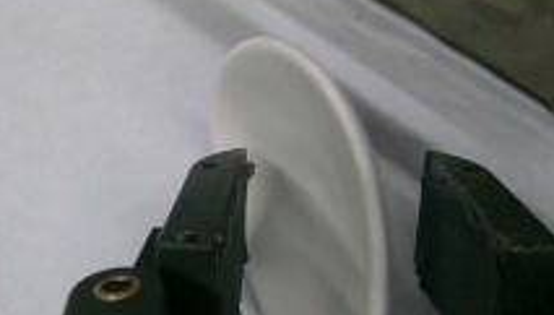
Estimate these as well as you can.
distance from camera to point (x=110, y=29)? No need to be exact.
5 in
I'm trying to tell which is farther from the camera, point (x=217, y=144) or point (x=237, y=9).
point (x=237, y=9)
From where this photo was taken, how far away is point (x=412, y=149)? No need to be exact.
5 in
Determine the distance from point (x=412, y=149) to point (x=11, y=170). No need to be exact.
3 in
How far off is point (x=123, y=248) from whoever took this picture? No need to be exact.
4 in
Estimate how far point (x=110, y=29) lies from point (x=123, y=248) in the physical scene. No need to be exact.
2 in
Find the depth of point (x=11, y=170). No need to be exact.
5 in
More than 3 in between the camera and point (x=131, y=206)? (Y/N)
Y
